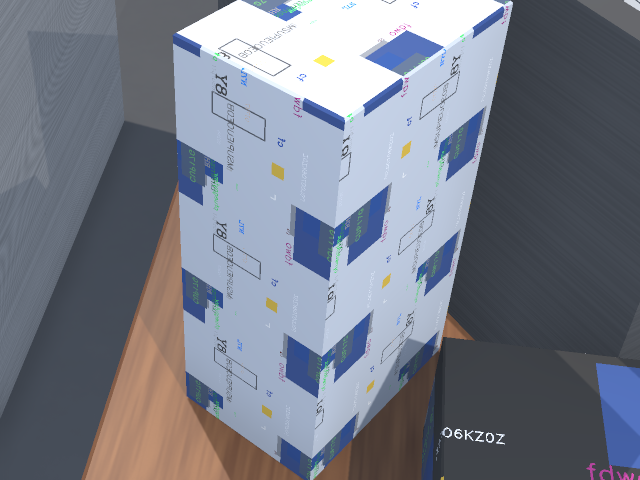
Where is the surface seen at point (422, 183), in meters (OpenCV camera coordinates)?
(0.034, -0.019, 0.336)

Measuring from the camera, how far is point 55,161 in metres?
1.442

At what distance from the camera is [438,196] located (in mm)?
353

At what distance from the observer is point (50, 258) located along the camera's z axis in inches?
57.93

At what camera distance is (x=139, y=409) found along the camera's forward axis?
1.331ft

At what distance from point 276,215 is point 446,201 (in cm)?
7.7

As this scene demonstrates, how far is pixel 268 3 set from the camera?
31.4cm

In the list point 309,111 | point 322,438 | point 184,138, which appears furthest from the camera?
point 322,438

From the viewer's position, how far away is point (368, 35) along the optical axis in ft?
0.998

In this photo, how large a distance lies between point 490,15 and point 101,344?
1.193 m

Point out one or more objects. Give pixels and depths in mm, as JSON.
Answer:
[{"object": "box", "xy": [324, 204], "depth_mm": 294}]

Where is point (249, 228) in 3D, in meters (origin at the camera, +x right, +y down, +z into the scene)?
(-0.023, -0.004, 0.324)

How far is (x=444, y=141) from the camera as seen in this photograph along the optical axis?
334mm

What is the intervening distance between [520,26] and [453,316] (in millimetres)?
148

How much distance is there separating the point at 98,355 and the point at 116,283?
14.3cm

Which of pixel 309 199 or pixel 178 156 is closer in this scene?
pixel 309 199

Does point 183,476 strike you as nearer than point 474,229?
Yes

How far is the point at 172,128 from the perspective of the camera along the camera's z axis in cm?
182.1
